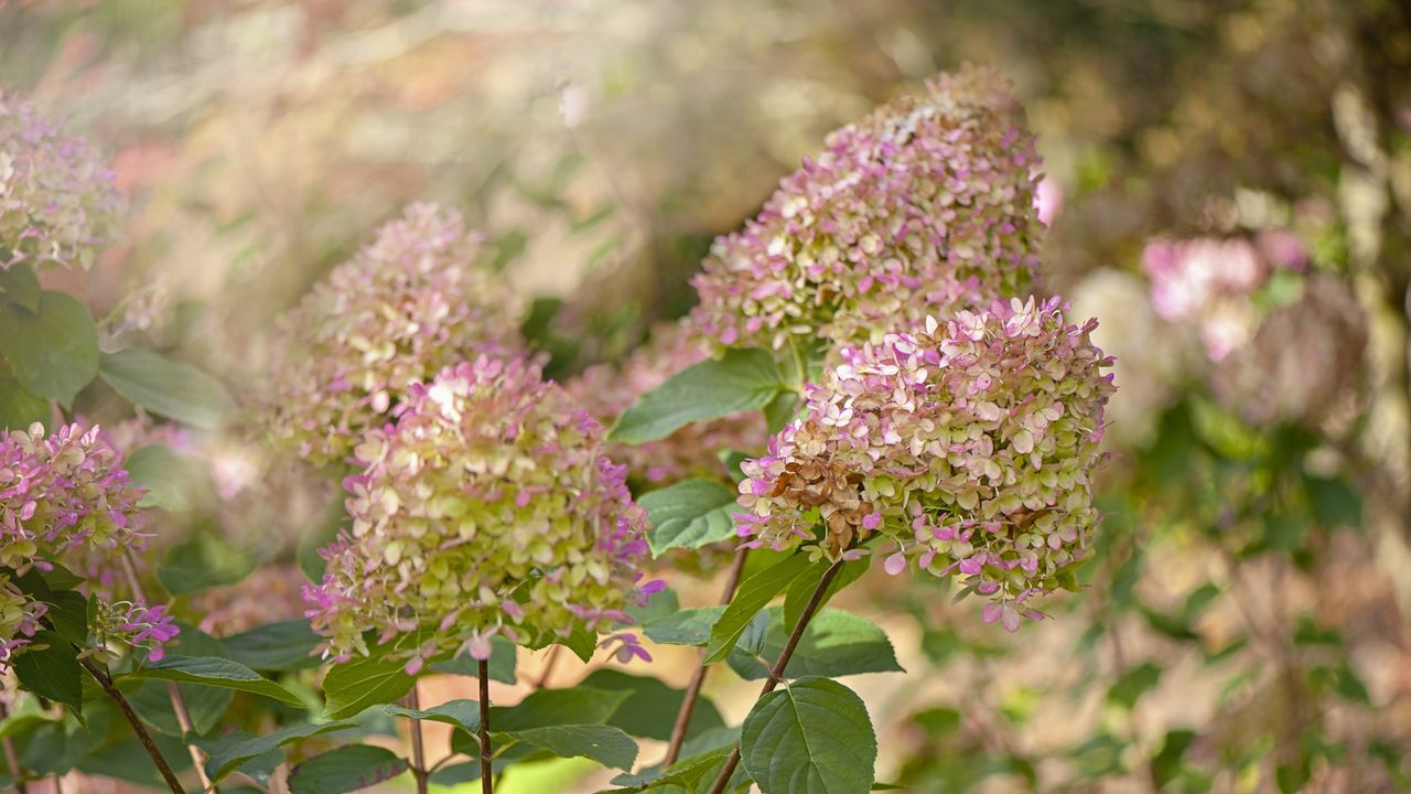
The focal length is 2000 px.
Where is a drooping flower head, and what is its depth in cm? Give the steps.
Pixel: (948, 453)
Edge pixels: (736, 516), (1101, 411)
Size in pixels = √((1101 − 736)² + (516 − 411)²) = 380 px
Real size ≈ 14.9 cm
Distance from the camera = focal length × real size / size in pixels = 2000 × 14.9 / 380 = 78.4 cm
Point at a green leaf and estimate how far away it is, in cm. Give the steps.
Pixel: (215, 676)
Edge pixels: (129, 673), (303, 703)
Size in pixels = √((303 − 129)² + (703 − 673)²) = 177 px
Real size ≈ 7.3 cm
Distance from the camera = focal length × real size / size in pixels = 2000 × 7.3 / 177 = 82.5 cm
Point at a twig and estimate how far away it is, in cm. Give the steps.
Pixel: (781, 664)
Edge pixels: (715, 792), (840, 559)
Size in pixels = √((840 − 715)² + (792 − 559)²) = 264 px
Real size ≈ 11.0 cm
Distance from the camera = focal length × real size / size in pixels = 2000 × 11.0 / 264 = 83.3 cm
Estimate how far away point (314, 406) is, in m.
0.962
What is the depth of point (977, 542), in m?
0.806
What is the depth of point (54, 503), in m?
0.810
